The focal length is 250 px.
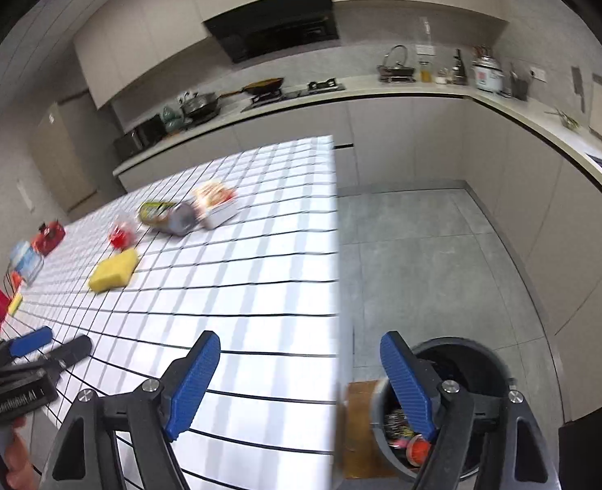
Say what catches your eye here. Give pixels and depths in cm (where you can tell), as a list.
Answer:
- red box (49, 239)
- dark trash bin (466, 344): 31.9 cm
- blue-and-white pack (26, 258)
- small yellow block (15, 305)
- wooden board (358, 427)
- sponge (114, 270): 31.1 cm

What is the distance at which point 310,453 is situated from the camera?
12.6 centimetres

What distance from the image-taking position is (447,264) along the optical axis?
48.55 inches

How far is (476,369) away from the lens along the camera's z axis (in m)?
0.317

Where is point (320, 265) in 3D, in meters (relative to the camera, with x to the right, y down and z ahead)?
(0.020, 0.021, 0.255)

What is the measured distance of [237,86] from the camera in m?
1.830

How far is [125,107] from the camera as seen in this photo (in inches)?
73.76

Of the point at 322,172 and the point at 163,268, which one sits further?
the point at 322,172

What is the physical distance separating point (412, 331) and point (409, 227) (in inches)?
29.00

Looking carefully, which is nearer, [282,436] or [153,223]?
[282,436]

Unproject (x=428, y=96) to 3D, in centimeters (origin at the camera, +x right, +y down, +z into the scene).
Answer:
(82.8, -99.7, 127.7)

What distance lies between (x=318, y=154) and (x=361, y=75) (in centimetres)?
178.0

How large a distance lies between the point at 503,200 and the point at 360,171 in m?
1.027

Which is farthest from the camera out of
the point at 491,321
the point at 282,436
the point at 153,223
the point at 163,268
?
the point at 491,321

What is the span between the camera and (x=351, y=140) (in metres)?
1.579

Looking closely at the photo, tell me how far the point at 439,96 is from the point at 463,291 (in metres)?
1.237

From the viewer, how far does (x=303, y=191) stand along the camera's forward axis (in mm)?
375

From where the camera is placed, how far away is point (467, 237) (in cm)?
132.7
